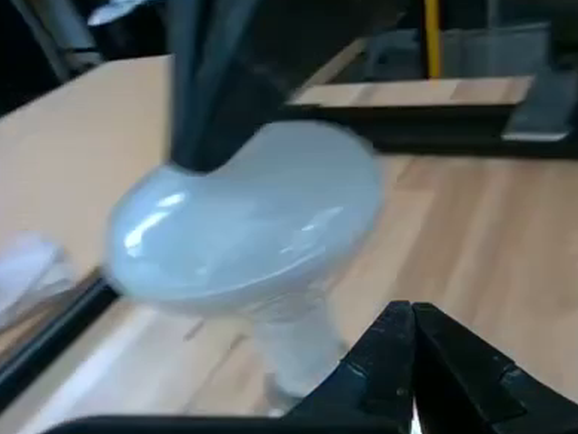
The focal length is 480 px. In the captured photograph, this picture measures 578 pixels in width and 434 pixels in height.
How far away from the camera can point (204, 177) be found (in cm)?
14.9

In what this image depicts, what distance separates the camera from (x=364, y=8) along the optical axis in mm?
149

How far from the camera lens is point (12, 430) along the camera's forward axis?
34.6 cm

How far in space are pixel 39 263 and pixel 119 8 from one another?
86.65 inches

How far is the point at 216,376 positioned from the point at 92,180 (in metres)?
0.440

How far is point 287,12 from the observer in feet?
0.455

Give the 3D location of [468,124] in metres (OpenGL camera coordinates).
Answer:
(0.179, 0.093, -0.464)

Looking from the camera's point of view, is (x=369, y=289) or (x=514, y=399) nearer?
(x=514, y=399)

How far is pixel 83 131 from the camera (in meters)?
0.869

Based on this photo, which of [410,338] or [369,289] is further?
[369,289]

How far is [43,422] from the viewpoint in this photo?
1.122 feet

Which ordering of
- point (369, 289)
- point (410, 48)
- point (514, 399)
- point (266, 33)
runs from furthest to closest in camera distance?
point (410, 48)
point (369, 289)
point (266, 33)
point (514, 399)

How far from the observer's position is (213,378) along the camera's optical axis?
1.072ft

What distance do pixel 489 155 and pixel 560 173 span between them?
6.8cm

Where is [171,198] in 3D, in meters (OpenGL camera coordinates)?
(-0.034, 0.005, -0.150)

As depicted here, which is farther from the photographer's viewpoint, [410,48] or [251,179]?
[410,48]

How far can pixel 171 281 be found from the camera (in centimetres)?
14.0

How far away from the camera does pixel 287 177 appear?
0.148m

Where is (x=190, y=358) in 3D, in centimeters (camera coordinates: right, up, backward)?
(-6.8, -10.1, -34.8)

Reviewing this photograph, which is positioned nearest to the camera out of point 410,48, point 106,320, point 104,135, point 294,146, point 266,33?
point 266,33

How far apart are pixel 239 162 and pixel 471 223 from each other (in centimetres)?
27.0

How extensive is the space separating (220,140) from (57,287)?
0.393 meters

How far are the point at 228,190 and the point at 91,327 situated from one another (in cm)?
31.7
